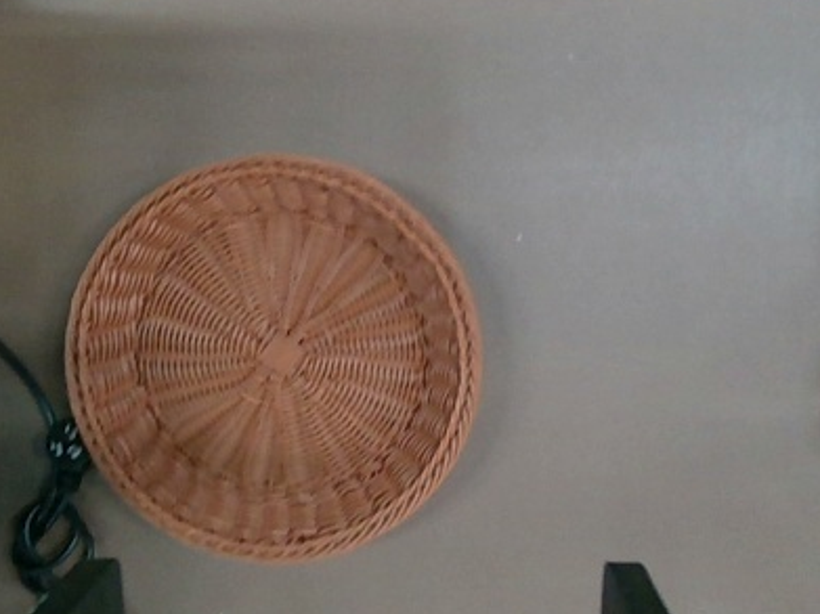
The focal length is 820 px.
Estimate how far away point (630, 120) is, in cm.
62.3
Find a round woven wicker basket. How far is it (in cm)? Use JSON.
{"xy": [271, 351], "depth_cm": 61.2}
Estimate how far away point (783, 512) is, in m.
0.666
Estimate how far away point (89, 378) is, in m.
0.574
